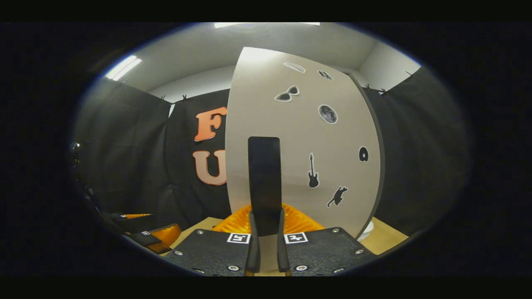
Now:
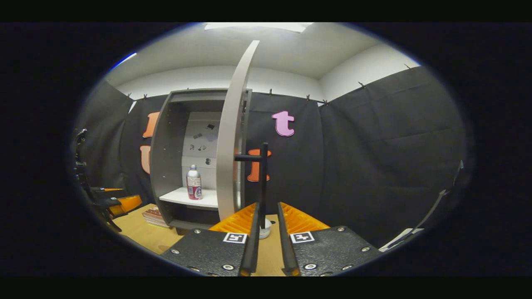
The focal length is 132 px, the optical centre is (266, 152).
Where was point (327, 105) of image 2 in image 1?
[387, 94]
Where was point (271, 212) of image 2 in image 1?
hidden
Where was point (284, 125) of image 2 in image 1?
hidden
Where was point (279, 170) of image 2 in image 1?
hidden
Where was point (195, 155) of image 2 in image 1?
hidden
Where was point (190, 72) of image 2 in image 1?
[234, 70]
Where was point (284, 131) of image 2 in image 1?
hidden
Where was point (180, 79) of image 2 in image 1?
[226, 78]
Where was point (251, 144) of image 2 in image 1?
hidden
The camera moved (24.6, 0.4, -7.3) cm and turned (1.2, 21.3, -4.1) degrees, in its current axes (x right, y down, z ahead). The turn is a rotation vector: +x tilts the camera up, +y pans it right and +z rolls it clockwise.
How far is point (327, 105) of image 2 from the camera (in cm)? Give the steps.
In image 1: (387, 94)
Lens distortion: too large to triangulate
Depth by eye ≈ 113.8 cm
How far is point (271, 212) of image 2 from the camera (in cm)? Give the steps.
In image 1: hidden, so can't triangulate
Depth by eye ≈ 95.3 cm
